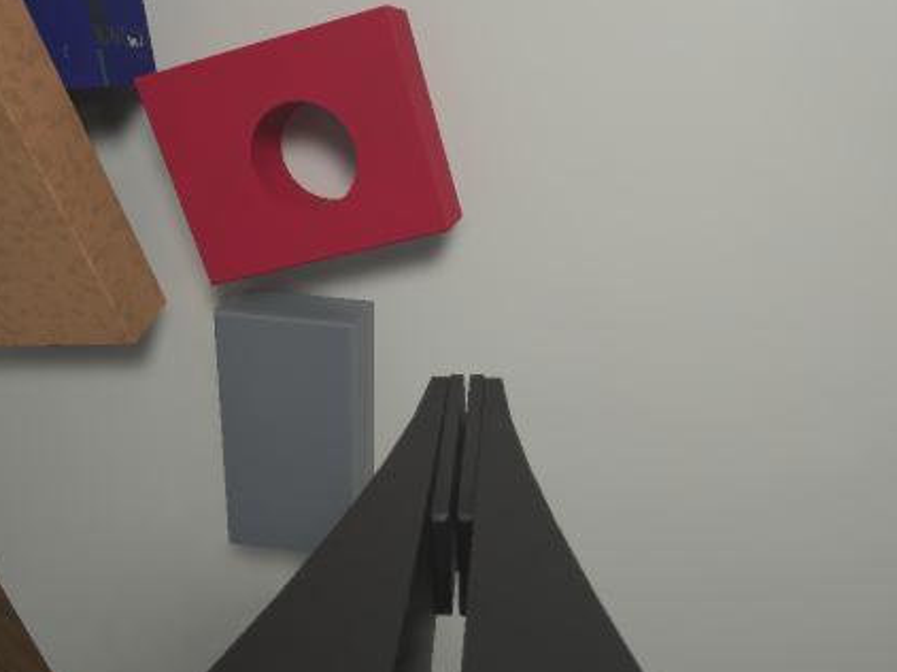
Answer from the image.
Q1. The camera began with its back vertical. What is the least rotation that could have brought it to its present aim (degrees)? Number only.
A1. 66

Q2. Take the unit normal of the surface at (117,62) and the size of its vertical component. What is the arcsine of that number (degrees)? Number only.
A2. 0

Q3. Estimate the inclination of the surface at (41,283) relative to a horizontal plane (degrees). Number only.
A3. 20

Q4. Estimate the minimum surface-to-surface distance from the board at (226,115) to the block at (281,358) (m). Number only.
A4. 0.006

